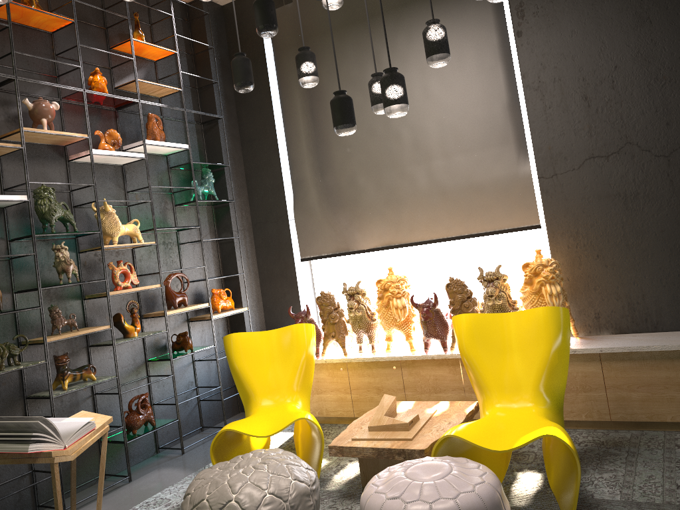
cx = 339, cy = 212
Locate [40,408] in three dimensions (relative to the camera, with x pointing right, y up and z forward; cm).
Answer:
(-194, -127, 381)

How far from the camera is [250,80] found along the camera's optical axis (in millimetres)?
3519

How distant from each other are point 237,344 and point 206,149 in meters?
2.25

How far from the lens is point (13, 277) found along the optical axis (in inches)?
149

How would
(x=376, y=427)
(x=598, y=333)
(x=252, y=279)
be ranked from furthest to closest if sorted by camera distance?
(x=252, y=279), (x=598, y=333), (x=376, y=427)

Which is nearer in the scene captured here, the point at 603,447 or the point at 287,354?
the point at 603,447

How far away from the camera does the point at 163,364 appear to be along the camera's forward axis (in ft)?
15.6

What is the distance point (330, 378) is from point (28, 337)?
217 centimetres

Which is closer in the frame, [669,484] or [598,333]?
[669,484]

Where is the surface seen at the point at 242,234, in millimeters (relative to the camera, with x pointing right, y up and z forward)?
(-930, -206, 5579)

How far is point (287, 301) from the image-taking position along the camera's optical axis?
18.2 ft

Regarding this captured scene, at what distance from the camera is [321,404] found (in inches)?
184

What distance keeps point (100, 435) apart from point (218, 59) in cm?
364

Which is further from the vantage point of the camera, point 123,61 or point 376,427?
point 123,61

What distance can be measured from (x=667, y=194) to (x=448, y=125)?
5.48 feet

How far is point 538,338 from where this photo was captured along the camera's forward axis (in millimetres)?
3171

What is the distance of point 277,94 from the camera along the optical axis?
18.7 feet

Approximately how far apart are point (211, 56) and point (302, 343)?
301 cm

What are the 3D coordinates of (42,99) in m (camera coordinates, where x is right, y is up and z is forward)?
(-2.00, 0.76, 3.96)

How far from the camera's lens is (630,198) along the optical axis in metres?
3.92

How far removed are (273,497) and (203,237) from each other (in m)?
3.07

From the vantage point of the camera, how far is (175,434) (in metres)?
4.74

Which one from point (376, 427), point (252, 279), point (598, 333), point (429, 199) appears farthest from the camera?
point (252, 279)
